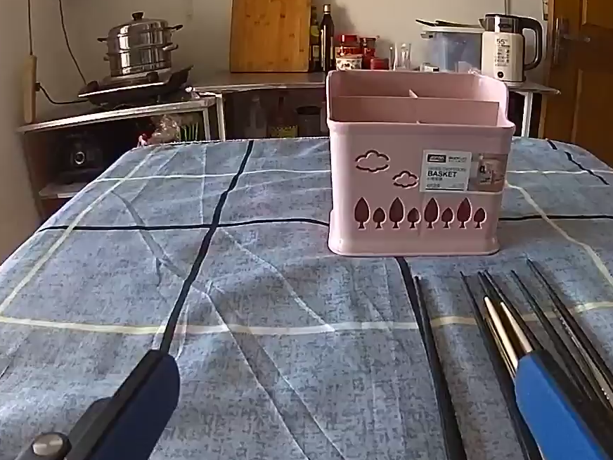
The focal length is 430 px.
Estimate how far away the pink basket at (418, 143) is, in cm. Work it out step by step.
Physical size ≈ 13.6 cm
Opposite edges: (332, 163), (505, 163)
Apparent size = 505 - 332 = 173 px
Distance = focal length × physical size / apparent size = 430 × 13.6 / 173 = 33.8 cm
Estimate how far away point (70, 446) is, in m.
0.061
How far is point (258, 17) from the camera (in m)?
1.482
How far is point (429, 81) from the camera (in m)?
0.380
